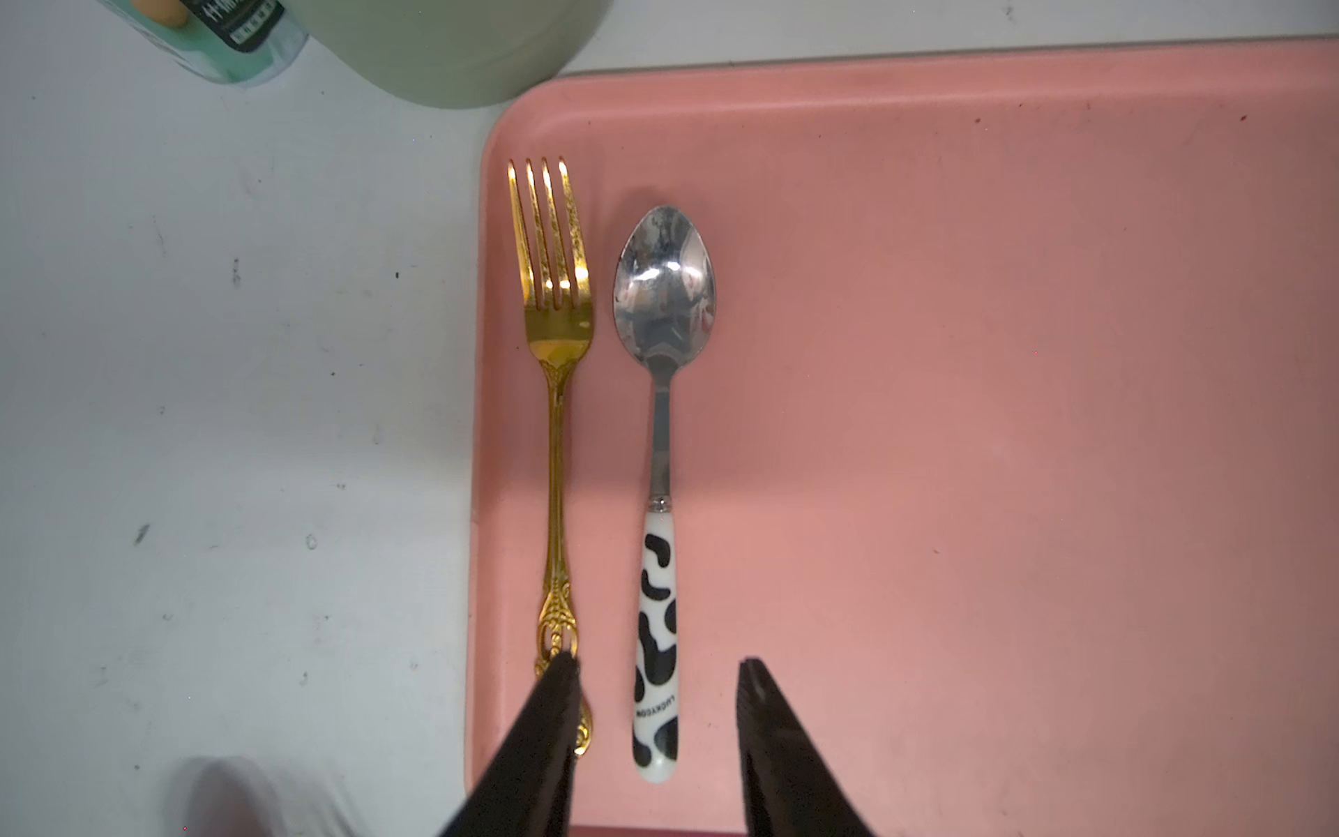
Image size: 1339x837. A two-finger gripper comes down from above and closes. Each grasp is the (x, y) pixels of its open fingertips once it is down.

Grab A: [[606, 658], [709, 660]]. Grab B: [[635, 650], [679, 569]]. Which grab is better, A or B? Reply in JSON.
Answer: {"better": "A", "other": "too_narrow"}

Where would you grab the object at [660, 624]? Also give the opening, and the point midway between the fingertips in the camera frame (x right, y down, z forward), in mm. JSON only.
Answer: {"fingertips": [[612, 596], [709, 598]], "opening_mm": 35, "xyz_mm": [0, 64, 170]}

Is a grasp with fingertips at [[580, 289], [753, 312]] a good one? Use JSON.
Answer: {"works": true}

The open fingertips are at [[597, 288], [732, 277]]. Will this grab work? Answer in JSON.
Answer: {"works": true}

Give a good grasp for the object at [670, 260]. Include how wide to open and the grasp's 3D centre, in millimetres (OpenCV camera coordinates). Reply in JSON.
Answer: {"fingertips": [[589, 308], [742, 294]], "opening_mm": 58, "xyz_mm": [1, -38, 177]}

